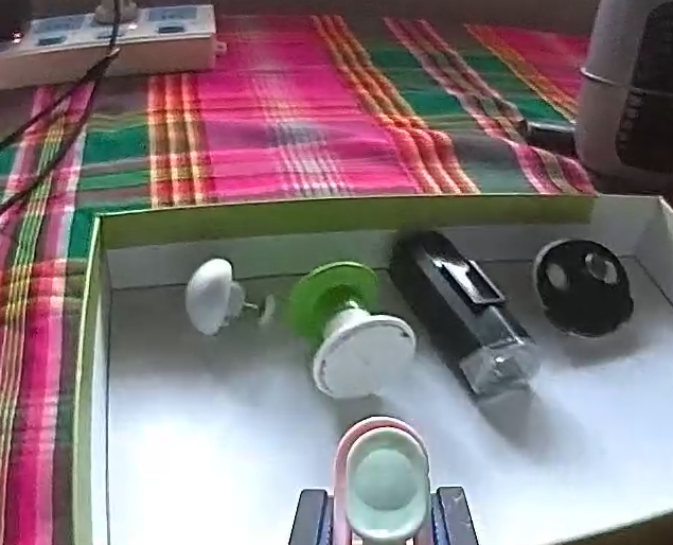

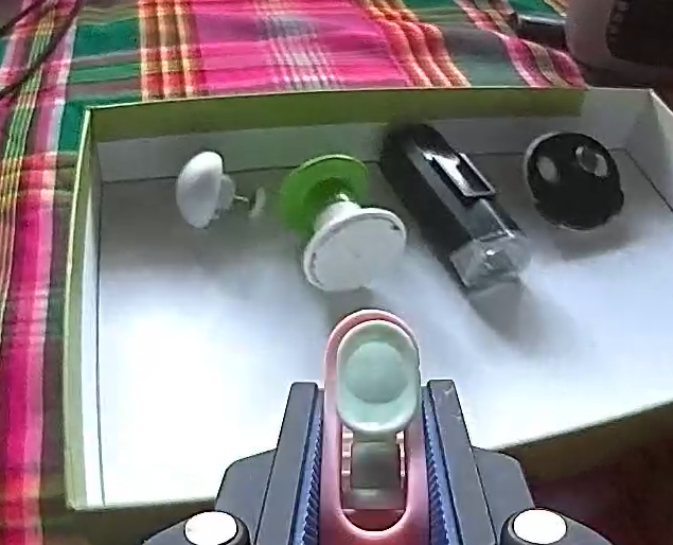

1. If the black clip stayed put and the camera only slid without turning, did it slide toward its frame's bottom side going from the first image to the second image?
Yes.
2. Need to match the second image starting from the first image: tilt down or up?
Down.
